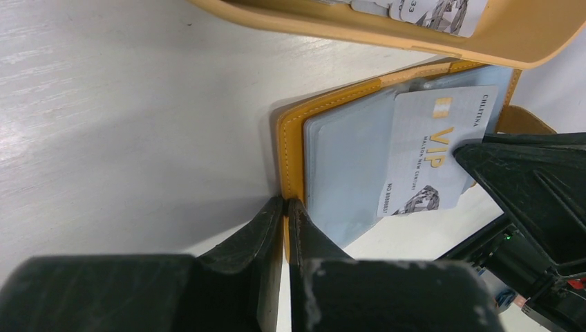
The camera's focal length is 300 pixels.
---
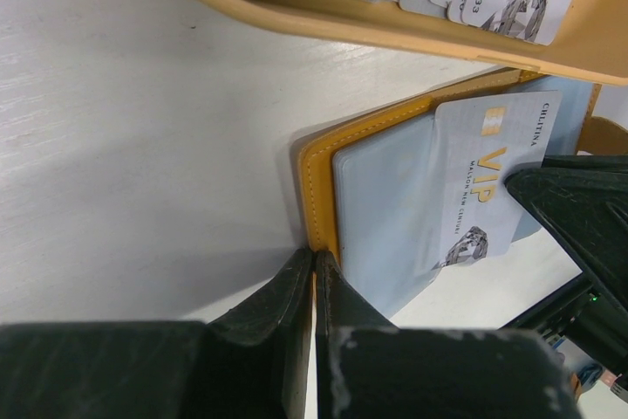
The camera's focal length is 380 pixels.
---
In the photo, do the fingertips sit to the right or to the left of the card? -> left
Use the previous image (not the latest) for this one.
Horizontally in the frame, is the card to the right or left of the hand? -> right
